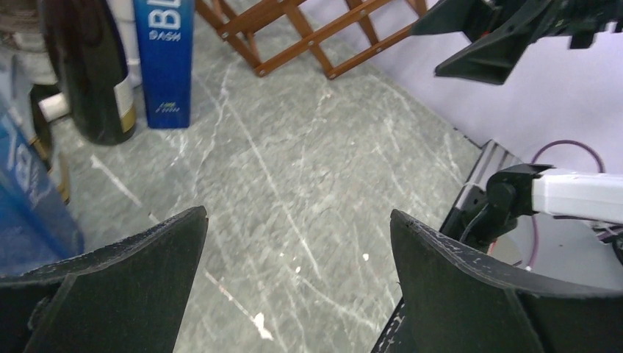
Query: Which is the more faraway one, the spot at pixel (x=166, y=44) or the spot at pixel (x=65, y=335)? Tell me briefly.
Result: The spot at pixel (x=166, y=44).
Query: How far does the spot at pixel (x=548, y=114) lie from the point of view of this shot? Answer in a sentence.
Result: That's 65.3 cm.
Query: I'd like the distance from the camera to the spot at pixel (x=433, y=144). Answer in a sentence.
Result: It's about 66.7 cm away.
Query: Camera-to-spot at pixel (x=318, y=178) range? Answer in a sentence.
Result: The depth is 51.5 cm.
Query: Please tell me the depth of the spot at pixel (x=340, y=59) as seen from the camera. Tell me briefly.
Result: Approximately 73.1 cm.
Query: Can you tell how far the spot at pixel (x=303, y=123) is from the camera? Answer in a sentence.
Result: The depth is 57.4 cm.
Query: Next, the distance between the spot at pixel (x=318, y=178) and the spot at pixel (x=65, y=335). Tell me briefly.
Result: Approximately 45.6 cm.
